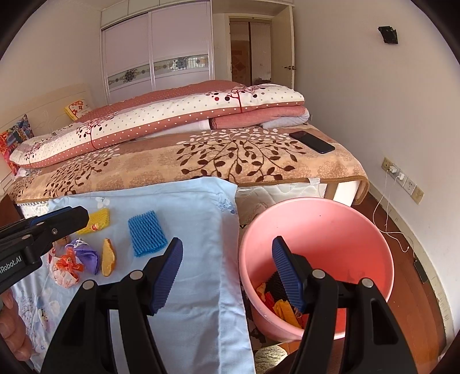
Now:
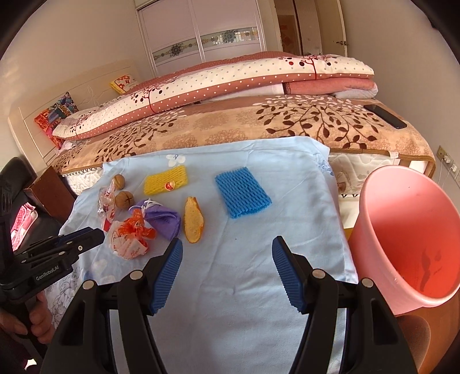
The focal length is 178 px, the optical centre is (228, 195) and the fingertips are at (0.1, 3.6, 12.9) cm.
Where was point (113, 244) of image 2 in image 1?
[54, 275]
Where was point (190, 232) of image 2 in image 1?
[105, 267]
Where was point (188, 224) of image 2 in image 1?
[104, 261]
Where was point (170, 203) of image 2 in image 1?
[94, 242]
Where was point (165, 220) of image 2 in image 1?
[88, 257]
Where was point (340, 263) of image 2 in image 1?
[216, 297]
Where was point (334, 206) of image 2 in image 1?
[221, 245]
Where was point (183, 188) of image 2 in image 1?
[105, 229]
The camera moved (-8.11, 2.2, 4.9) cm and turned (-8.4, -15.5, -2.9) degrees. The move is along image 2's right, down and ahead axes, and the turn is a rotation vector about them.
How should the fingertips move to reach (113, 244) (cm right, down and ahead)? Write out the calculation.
Match in image 1: (54, 275)
Lens distortion: too large to triangulate
Depth by eye ≈ 18.5 cm
Right of the camera ≈ -14.6 cm
Down from the camera ≈ 6.2 cm
Offset = (right, down, depth) - fingertips = (-14.6, 6.2, 18.5) - (0.1, 3.6, 12.9) = (-14.7, 2.6, 5.6) cm
Is that point where the fingertips would close? no
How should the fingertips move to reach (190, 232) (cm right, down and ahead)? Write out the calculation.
Match in image 1: (105, 267)
Lens distortion: too large to triangulate
Depth by eye ≈ 20.9 cm
Right of the camera ≈ -4.6 cm
Down from the camera ≈ 4.5 cm
Offset = (right, down, depth) - fingertips = (-4.6, 4.5, 20.9) - (0.1, 3.6, 12.9) = (-4.7, 0.9, 8.0) cm
Is that point where the fingertips would close? no
